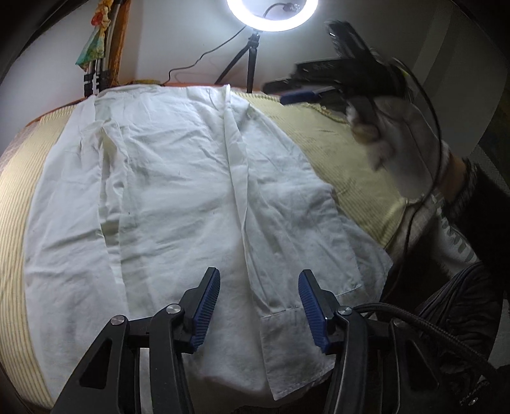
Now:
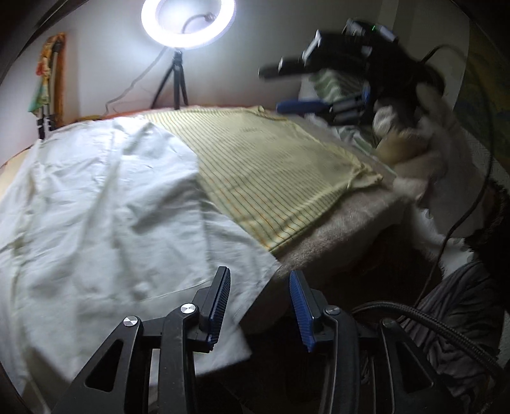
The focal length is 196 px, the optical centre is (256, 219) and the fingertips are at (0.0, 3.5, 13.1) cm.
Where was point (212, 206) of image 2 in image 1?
[344, 212]
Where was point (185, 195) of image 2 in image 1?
[325, 203]
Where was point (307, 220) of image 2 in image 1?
[393, 229]
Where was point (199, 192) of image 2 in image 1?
[333, 200]
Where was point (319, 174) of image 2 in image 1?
[387, 187]
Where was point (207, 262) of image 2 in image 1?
[358, 269]
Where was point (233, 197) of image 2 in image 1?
[347, 203]
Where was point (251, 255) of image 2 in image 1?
[376, 254]
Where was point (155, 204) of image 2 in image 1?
[303, 210]
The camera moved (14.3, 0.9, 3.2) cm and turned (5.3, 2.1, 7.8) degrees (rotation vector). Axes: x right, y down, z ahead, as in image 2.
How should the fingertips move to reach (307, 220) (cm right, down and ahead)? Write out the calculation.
Match in image 1: (393, 229)
Lens distortion: too large to triangulate
Depth ≈ 21.9 cm
Right of the camera = (x - centre x) · depth / focal length = (307 - 256) · 21.9 / 196 = 5.7 cm
Down from the camera = (y - centre y) · depth / focal length = (220 - 219) · 21.9 / 196 = 0.1 cm
From the fingertips = (right, down, depth) - fingertips = (5.7, 0.1, 21.9) - (0.0, 3.5, 13.1) = (5.7, -3.4, 8.8) cm
Would the fingertips close on that exact spot? no
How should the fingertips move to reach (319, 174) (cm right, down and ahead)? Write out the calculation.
Match in image 1: (387, 187)
Lens distortion: too large to triangulate
Depth ≈ 32.3 cm
Right of the camera ≈ 11.0 cm
Down from the camera ≈ -8.0 cm
From the fingertips = (right, down, depth) - fingertips = (11.0, -8.0, 32.3) - (0.0, 3.5, 13.1) = (11.0, -11.5, 19.2) cm
Would the fingertips close on that exact spot? no
